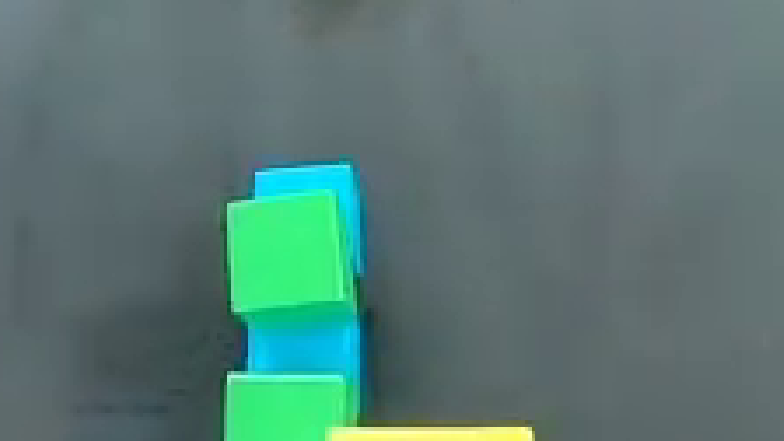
the green cube at (292,267) range from camera: 188 millimetres
the green cube at (292,267) measured width: 32 millimetres
